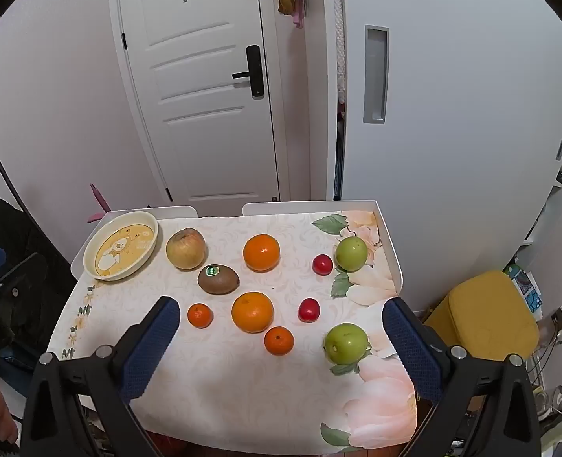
[request] How much is the distance from the white door located at (200,81) to the yellowish apple located at (185,248)?
[reply] 104.9 cm
[request] How much is the distance from the cream plate located at (91,256) to the table located at (239,408)?
[reply] 44.6 cm
[request] How much is the distance from the kiwi located at (218,279) to pixel (337,358)?
[reply] 20.4 cm
